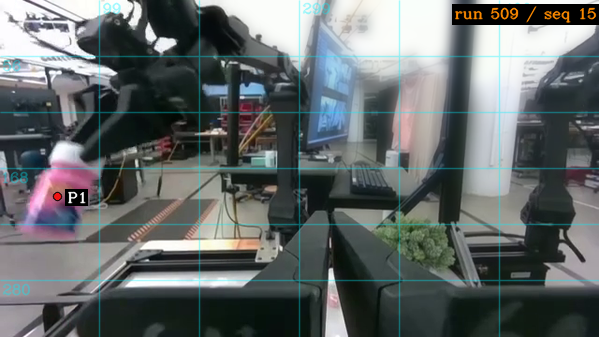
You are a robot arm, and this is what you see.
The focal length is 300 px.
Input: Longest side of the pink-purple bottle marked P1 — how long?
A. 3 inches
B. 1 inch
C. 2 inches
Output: A. 3 inches
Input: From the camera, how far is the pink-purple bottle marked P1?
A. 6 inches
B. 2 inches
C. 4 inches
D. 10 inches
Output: D. 10 inches
